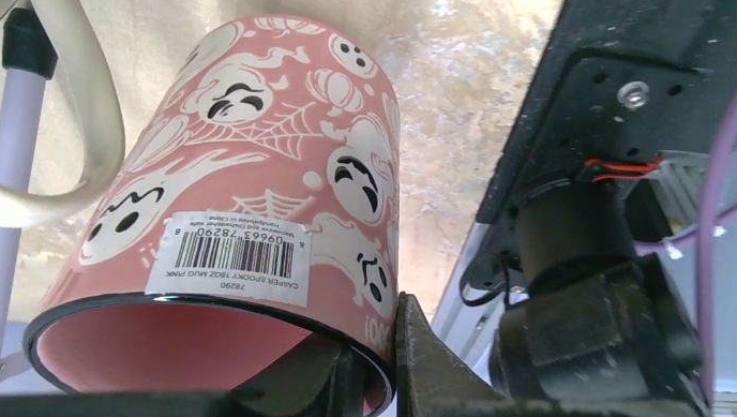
The distance between the camera and point (84,288) comes out to 9 cm.
The straight-line distance between point (84,288) and point (244,293) is 3 cm.
Taking point (244,293) as the reference, point (125,105) is farther away by 17 cm.
Seen from the camera, point (582,392) lies at a depth of 18 cm.
Seen from the camera, point (351,13) lies at a depth of 21 cm.
In camera coordinates, point (476,4) has a depth of 20 cm.
Between point (351,13) and point (125,105), the distance is 13 cm.
The distance between the camera and point (702,94) comes out to 22 cm.
